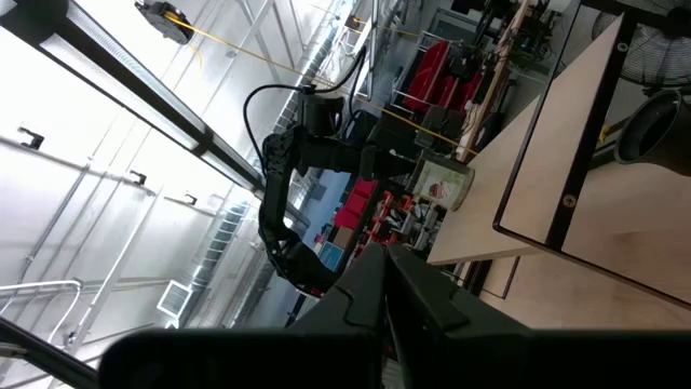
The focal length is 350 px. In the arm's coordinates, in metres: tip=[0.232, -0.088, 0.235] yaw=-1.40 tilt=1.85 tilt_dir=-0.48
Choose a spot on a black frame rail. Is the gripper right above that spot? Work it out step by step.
Black frame rail: at (655, 21)
Going straight down, the gripper lands: below the image
Offset right in the image ≈ 0.273 m
Offset up in the image ≈ 0.096 m
Image right, in the arm's axes = (cos(yaw), sin(yaw)) = (cos(-1.40), sin(-1.40)) = (0.170, -0.985)
Image up, in the arm's axes = (-sin(yaw), cos(yaw)) = (0.985, 0.170)
Move = offset right × image right + offset up × image up = 0.273 × (0.170, -0.985) + 0.096 × (0.985, 0.170) = (0.141, -0.253) m
Target = tip + move = (0.232, -0.088) + (0.141, -0.253) = (0.373, -0.341) m
Distance to move = √(0.141² + (-0.253)²) = 0.290 m
Lined up (within 0.02 m)? 0.290 ≥ 0.02, so no
